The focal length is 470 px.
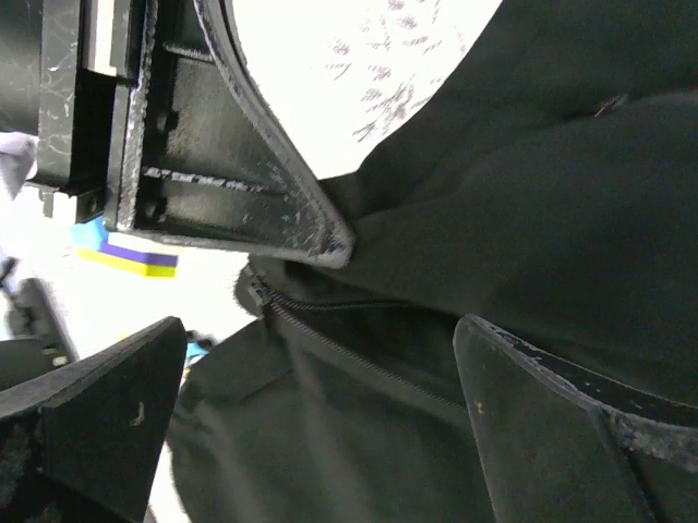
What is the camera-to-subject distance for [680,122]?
0.192m

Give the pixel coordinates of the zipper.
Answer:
(346,353)

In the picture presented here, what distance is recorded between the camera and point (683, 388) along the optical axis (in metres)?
0.184

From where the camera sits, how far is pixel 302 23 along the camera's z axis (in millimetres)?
329

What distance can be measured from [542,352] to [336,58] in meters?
0.260

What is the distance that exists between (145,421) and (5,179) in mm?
583

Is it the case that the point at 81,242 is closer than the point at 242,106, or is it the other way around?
the point at 242,106

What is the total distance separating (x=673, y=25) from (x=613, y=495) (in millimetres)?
216

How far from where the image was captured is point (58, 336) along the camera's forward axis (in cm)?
44.7

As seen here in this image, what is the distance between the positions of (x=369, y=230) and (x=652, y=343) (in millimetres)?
118

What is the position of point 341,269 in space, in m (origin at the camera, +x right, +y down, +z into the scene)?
(-0.003, 0.003, 0.195)

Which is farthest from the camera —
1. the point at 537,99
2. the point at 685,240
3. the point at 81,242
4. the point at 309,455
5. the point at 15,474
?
the point at 81,242

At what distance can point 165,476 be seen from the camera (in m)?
0.357

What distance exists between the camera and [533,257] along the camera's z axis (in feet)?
0.650

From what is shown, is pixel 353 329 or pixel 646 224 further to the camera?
pixel 353 329

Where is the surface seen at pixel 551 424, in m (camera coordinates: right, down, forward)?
(0.037, 0.030, 0.088)

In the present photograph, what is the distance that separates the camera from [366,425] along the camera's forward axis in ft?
0.832

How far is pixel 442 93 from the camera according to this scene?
0.251 m
